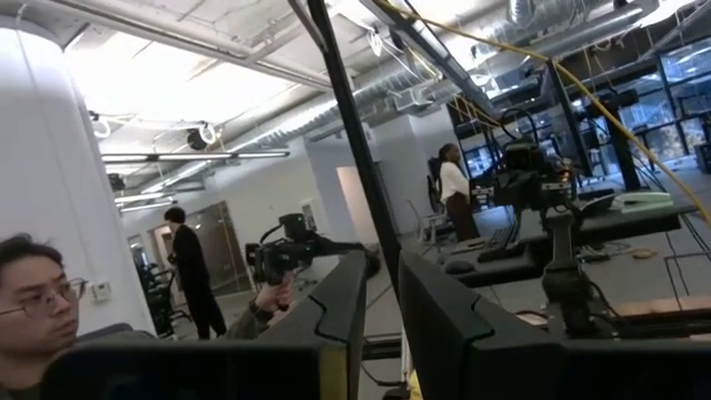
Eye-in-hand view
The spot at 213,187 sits 5467mm from the camera.
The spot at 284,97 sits 4929mm from the camera.
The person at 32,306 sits 660mm from the camera.
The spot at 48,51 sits 2518mm from the camera.
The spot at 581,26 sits 4605mm from the camera.
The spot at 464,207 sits 3608mm from the camera.
